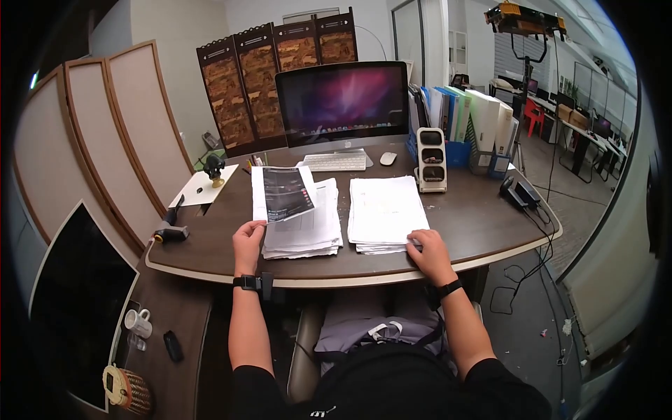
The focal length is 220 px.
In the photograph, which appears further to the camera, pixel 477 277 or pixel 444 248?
pixel 477 277

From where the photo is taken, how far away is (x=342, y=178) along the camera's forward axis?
2.747ft

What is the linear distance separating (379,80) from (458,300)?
828 millimetres

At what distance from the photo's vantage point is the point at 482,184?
76.8cm

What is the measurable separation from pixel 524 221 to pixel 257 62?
2814 millimetres

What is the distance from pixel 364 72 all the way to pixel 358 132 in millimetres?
605

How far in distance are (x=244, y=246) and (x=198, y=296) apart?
0.375m

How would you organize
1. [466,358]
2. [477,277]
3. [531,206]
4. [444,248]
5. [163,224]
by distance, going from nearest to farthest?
[466,358], [444,248], [531,206], [163,224], [477,277]

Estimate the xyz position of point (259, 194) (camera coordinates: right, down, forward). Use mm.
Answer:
(-224, -27, 608)

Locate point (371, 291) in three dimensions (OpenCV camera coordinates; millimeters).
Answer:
(132, 328, 752)

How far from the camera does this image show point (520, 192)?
62.2cm

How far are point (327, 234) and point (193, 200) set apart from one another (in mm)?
718

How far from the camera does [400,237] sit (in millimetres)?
574

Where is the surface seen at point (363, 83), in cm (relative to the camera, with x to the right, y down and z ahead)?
(10.9, -47.8, 76.0)

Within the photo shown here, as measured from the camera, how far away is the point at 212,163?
85.7cm

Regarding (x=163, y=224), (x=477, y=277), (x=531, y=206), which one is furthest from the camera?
(x=477, y=277)

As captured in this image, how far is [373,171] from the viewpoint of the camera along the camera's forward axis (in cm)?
86.3

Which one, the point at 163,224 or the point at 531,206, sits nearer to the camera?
the point at 531,206

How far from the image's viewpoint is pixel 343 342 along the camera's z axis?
19.72 inches

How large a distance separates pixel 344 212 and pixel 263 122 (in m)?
2.357

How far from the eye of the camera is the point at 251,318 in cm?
39.0

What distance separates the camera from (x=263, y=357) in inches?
13.24

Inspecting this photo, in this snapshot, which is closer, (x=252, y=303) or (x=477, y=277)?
(x=252, y=303)
